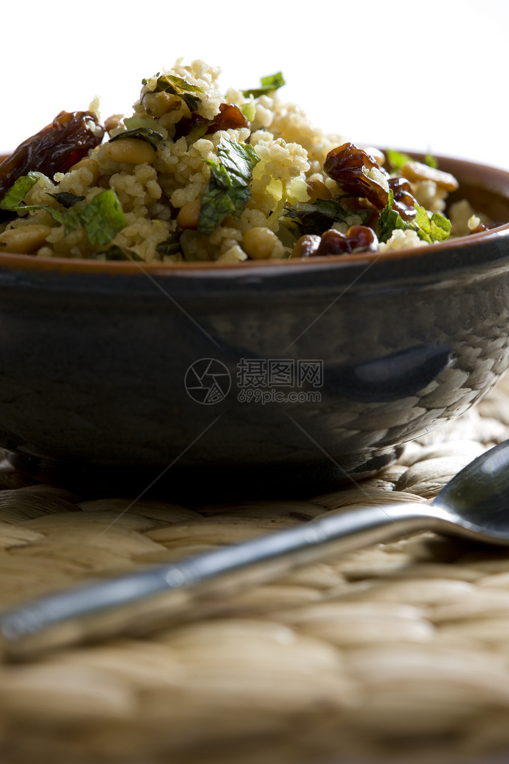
> Depth to the raisin at pixel (213, 124), please.
It's 0.268 m away.
> Depth to the chopped parsley at pixel (226, 184), please.
It's 0.250 m away.
> Depth to the pine nut at pixel (429, 175), please.
It's 0.313 m away.
> Depth to the surface at (293, 132), please.
It's 0.289 m away.
> Depth to the surface at (358, 390), please.
It's 0.237 m away.
> Depth to the surface at (492, 502), please.
It's 0.242 m away.
> Using depth, how far is the pine nut at pixel (429, 175) from the surface at (358, 390)?
Approximately 0.097 m.
